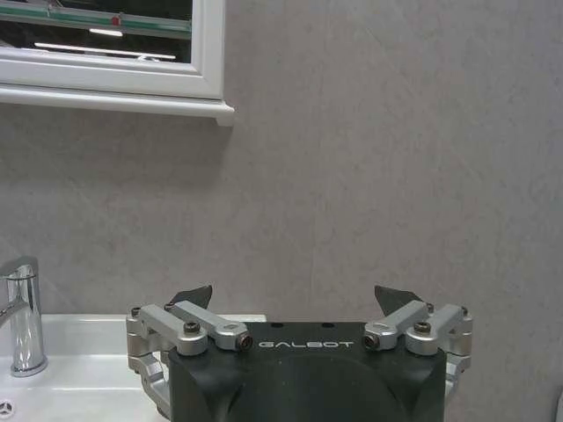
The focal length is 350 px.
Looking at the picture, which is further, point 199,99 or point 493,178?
point 493,178

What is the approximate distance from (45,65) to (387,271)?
0.692 m

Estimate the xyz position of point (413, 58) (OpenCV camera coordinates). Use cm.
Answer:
(26.7, -30.5, 66.7)

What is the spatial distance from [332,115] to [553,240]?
568mm

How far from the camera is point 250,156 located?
651 millimetres

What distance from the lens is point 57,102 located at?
1.643 ft

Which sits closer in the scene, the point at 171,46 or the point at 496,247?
the point at 171,46

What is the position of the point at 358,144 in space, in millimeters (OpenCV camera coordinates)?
(159, -136, 674)

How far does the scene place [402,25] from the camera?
2.154ft

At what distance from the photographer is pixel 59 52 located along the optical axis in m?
0.524

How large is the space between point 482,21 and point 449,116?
19.5 centimetres

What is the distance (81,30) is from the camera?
0.532 m

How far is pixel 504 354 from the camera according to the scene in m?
0.767

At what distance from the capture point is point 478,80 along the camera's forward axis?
27.05 inches

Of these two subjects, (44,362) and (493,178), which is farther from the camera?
(493,178)

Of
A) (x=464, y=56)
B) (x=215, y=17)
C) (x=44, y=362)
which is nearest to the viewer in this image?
(x=215, y=17)

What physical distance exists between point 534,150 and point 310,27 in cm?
53.3

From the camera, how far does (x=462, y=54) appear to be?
2.221ft

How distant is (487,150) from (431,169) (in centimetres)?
12.9

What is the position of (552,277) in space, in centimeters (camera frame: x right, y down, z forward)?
(61.5, 14.2, 75.9)

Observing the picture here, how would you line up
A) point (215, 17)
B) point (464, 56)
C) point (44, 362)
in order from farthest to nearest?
point (464, 56)
point (44, 362)
point (215, 17)

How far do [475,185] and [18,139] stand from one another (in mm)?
878

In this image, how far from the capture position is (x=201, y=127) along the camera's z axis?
63.4 cm
